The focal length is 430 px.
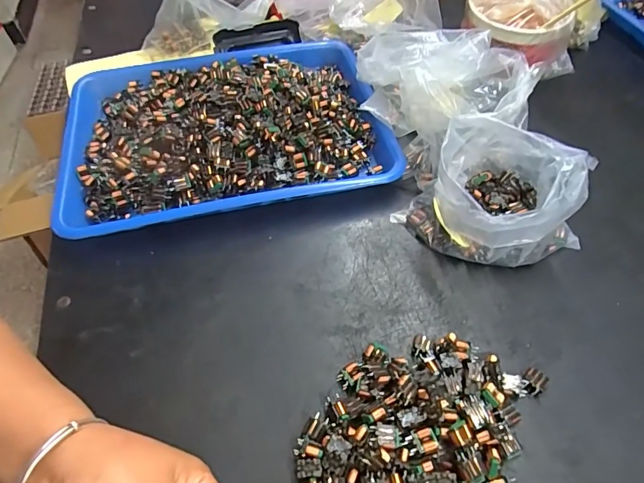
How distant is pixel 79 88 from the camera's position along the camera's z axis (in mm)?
504

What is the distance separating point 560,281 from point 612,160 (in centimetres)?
17.0

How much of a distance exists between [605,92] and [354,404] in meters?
0.477

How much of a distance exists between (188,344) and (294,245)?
0.419 ft

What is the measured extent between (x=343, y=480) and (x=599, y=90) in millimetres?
518

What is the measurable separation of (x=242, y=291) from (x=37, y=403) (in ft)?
0.532

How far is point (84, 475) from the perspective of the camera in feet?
0.734

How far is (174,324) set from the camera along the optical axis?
0.359 metres

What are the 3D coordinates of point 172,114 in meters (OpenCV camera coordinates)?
(-0.156, -0.133, 0.451)

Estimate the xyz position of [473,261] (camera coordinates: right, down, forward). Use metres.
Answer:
(0.134, 0.018, 0.381)

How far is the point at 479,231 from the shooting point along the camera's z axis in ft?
1.073

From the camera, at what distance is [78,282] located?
38.0 centimetres

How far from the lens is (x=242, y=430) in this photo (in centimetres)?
30.9

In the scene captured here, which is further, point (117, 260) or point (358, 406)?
point (117, 260)

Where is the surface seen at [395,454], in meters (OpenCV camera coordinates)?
(0.049, 0.140, 0.285)

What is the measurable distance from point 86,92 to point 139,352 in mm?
333

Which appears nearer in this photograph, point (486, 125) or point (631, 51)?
point (486, 125)

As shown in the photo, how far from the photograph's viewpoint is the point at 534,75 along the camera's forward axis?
40.8 cm

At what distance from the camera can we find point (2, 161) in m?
1.461

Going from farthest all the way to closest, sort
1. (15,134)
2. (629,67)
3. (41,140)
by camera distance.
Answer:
(15,134) > (41,140) > (629,67)

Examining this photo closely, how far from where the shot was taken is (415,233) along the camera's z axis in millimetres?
405

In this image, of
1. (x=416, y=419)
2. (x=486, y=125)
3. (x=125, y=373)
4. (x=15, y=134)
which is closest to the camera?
(x=416, y=419)

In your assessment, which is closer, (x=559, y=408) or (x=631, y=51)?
(x=559, y=408)
